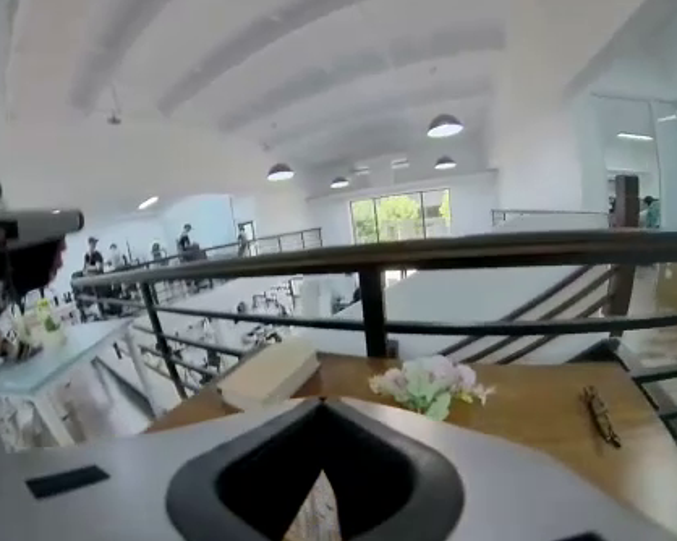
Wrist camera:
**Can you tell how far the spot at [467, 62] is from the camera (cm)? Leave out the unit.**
320.3

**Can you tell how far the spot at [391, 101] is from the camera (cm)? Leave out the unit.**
440.1

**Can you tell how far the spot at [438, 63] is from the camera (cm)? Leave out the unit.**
332.1

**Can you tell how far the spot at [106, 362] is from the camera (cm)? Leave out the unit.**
197.9

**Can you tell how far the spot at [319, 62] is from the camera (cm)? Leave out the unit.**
324.7

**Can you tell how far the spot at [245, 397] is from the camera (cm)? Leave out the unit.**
46.1

